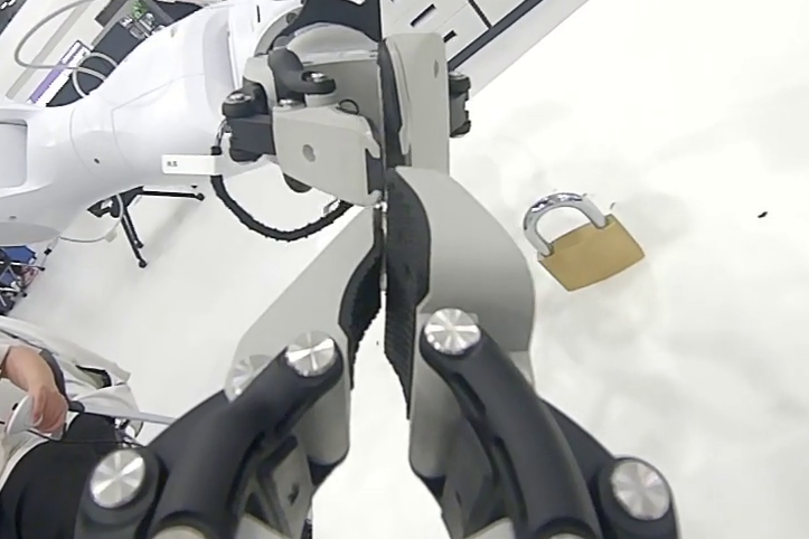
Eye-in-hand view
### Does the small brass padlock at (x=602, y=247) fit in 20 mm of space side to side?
nope

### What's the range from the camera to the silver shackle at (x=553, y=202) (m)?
around 0.275 m

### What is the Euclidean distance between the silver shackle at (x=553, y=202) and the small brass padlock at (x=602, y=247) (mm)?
around 35 mm

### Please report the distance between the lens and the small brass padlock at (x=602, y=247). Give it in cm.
around 27.7 cm

